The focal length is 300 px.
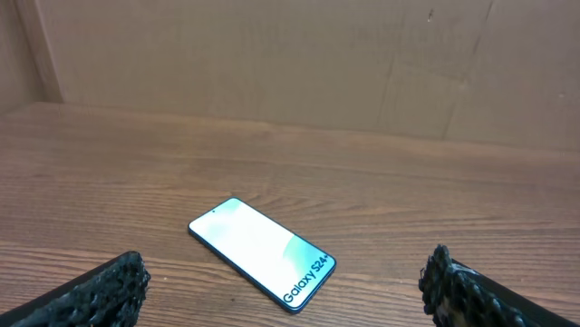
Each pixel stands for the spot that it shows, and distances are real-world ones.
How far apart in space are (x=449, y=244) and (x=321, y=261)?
16.4 centimetres

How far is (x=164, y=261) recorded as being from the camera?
29.5 centimetres

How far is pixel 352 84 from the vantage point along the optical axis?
58.3cm

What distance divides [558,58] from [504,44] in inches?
4.25

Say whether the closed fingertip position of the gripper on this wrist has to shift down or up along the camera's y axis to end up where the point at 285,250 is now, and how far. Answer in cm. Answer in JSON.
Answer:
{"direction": "down", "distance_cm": 5.6}

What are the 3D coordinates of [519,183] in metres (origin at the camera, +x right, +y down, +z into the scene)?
(0.383, 0.032, 0.488)

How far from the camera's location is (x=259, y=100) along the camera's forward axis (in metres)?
0.61

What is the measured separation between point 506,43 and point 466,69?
0.248 ft

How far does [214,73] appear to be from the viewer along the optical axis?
0.58 metres

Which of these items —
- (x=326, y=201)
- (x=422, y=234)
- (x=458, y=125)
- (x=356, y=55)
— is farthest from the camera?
(x=458, y=125)

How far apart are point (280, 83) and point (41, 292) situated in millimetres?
475

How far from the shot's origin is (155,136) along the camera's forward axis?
20.87 inches

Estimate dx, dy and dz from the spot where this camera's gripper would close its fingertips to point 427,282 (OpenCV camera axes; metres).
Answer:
(0.046, 0.005, 0.001)

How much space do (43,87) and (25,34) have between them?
10.2 cm

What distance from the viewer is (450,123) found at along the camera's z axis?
2.003ft

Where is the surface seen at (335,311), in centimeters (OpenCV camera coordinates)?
(4.0, 13.1, 26.3)

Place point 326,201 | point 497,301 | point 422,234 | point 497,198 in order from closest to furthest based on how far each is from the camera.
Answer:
point 497,301, point 422,234, point 326,201, point 497,198

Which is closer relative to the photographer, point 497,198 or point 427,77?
point 497,198

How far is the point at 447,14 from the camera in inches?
20.34

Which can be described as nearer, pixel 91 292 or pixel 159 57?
pixel 91 292

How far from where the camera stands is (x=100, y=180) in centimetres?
40.4

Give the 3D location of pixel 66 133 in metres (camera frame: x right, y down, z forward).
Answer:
(-0.397, -0.055, 0.515)

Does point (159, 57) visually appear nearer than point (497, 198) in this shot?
No

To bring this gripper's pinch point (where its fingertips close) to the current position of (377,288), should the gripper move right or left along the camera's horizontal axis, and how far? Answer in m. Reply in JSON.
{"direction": "right", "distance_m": 0.086}

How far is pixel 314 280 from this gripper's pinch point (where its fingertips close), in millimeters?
201

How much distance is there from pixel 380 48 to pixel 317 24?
125 millimetres

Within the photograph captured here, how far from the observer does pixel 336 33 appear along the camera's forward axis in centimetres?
54.0
